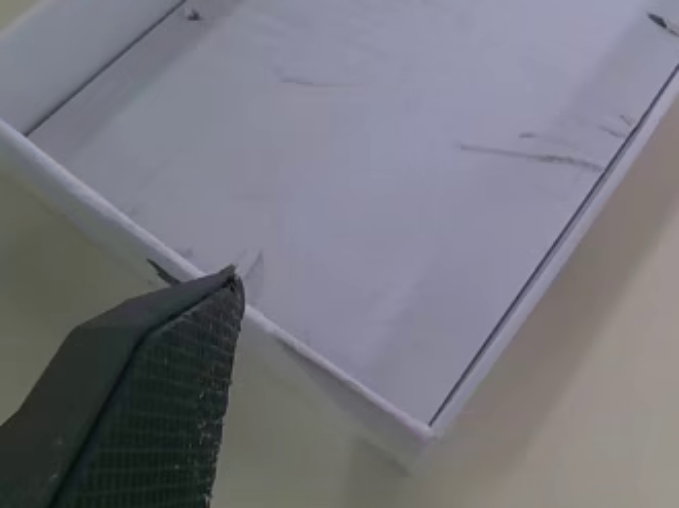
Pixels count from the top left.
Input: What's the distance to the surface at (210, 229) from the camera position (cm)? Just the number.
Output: 16.4
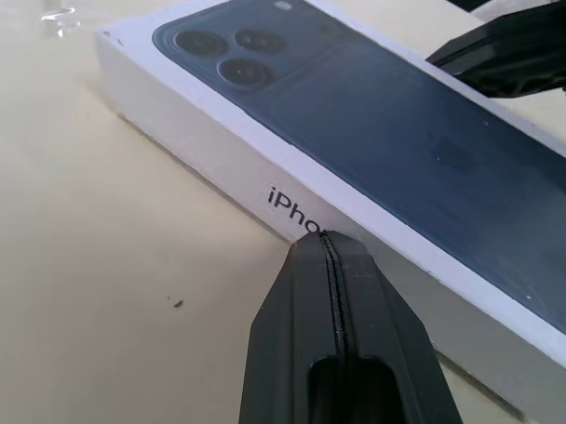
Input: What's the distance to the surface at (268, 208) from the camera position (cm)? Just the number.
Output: 10.9
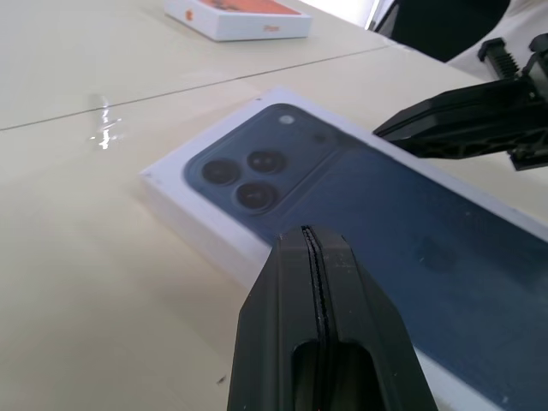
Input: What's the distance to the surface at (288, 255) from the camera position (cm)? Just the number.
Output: 7.5
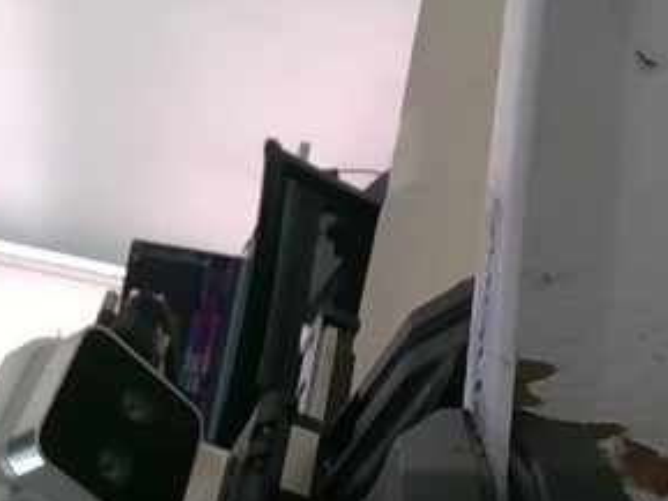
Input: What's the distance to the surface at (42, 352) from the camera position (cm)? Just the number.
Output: 20.8
